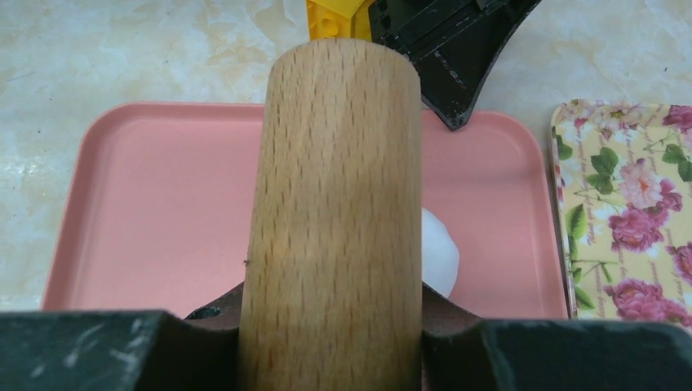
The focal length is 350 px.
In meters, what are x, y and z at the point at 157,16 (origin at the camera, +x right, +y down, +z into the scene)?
(-0.148, -0.143, 0.274)

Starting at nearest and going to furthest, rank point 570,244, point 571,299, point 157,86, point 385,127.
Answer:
point 385,127 < point 571,299 < point 570,244 < point 157,86

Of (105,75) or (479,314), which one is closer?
(479,314)

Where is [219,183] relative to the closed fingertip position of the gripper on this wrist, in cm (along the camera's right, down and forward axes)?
(-8.1, -3.0, 8.7)

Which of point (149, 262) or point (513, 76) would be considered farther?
point (513, 76)

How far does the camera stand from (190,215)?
229mm

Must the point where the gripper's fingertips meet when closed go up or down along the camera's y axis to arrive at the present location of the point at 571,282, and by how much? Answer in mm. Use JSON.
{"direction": "down", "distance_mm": 31}

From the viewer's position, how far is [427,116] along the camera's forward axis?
0.256 meters

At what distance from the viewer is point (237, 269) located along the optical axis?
0.724ft

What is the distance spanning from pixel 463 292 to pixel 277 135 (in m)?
0.183

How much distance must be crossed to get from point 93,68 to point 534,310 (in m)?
0.352

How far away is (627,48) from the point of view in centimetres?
28.4

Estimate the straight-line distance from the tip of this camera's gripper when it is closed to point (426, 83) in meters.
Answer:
0.123

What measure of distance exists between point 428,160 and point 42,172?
0.860 feet

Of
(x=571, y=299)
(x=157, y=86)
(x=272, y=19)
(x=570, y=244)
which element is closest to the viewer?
(x=571, y=299)

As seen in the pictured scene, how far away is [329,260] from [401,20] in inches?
5.51

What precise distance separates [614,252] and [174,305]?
28.5 centimetres

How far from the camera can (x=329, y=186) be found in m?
0.072

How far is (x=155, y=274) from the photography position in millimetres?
218

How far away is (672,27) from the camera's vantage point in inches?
11.49

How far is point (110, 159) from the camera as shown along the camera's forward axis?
23.7 cm

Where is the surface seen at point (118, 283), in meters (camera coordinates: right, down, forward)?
(-0.140, 0.053, 0.216)

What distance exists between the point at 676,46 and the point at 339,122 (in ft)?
1.182

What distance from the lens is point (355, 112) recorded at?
3.04 inches

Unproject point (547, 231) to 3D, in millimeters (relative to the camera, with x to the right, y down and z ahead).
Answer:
(130, 22, 225)

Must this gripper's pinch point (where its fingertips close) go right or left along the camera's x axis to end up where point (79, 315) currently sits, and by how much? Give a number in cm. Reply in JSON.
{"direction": "left", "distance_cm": 2.2}

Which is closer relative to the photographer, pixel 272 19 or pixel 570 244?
pixel 570 244
